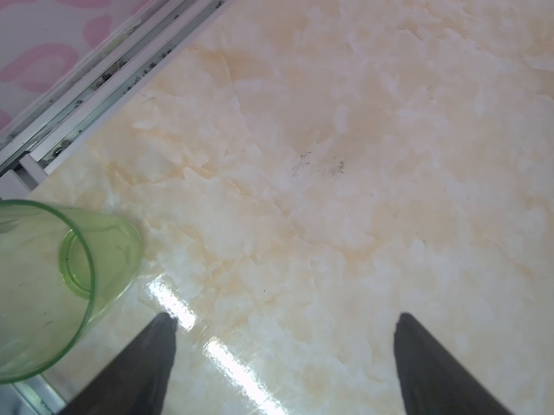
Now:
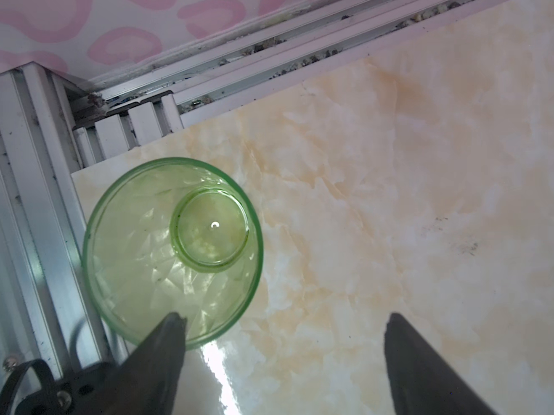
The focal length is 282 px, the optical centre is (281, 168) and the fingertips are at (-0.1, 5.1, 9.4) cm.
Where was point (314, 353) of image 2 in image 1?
[238, 319]
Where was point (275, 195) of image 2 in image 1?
[151, 200]
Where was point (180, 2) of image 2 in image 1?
out of view
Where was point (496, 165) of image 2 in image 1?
[334, 89]
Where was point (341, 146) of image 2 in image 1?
[195, 131]
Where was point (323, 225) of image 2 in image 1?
[205, 206]
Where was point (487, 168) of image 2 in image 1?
[327, 94]
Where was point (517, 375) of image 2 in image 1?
[415, 253]
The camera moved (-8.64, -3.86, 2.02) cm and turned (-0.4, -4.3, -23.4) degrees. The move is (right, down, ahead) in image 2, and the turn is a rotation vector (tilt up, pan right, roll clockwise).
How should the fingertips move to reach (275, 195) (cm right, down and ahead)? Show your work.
In image 1: (151, 200)
Lens distortion: small
With the camera's turn undone = (151, 200) rotated by (0.4, 4.3, 23.4) degrees = (174, 149)
Parallax in x = 174 − 275 = -101 px
Pixels from centre = 174 − 281 = -107 px
Depth = (focal length × move right − pixels from centre × move ahead) ÷ parallax = (282 × (-8.64) − (-107) × 2.02) ÷ (-101) = (-2436.48 − (-216.14)) ÷ (-101) = -2220.34 ÷ (-101) = 22.0 cm
Right of the camera ≈ -0.5 cm
Down from the camera ≈ 1.9 cm
From the fingertips = (right, down, depth) − fingertips = (-0.5, 1.9, 22.0) − (-0.1, 5.1, 9.4) = (-0.4, -3.2, 12.6) cm
Between the fingers? no
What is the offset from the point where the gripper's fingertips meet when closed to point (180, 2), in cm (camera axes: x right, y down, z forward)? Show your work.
In image 1: out of view, so can't triangulate
Estimated depth ≈ 22.5 cm
Right of the camera ≈ -8.1 cm
Down from the camera ≈ -12.4 cm
From the fingertips = (right, down, depth) − fingertips = (-8.1, -12.4, 22.5) − (-0.1, 5.1, 9.4) = (-8.0, -17.5, 13.1) cm
Between the fingers? no
